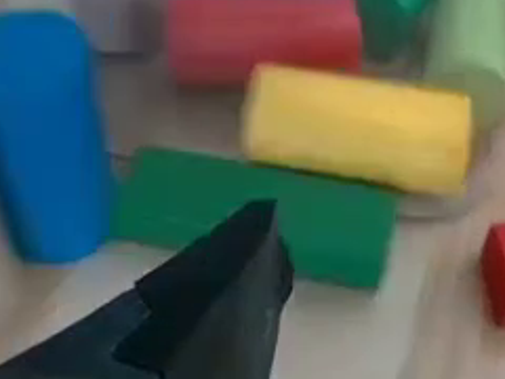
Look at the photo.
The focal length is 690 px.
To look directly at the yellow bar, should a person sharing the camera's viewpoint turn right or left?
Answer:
Right
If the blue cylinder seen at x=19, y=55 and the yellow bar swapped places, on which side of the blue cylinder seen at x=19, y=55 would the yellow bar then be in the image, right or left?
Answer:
Left
